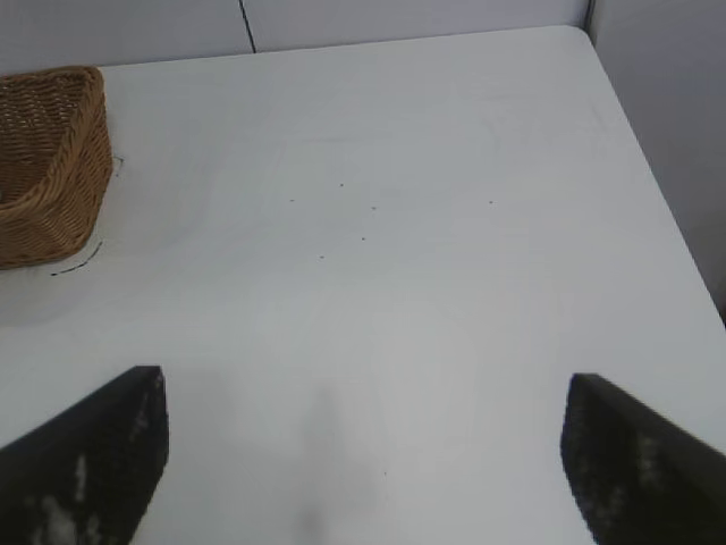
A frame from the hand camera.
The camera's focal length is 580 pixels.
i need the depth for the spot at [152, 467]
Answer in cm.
Close to 11.4 centimeters.
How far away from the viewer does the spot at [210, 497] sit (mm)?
It's 345 millimeters away.
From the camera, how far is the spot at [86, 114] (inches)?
About 19.3 inches.
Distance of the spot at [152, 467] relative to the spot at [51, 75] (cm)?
approx 53.0 centimeters
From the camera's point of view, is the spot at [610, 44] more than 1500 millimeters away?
Nope
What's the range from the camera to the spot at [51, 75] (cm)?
Roughly 53.5 centimeters from the viewpoint.
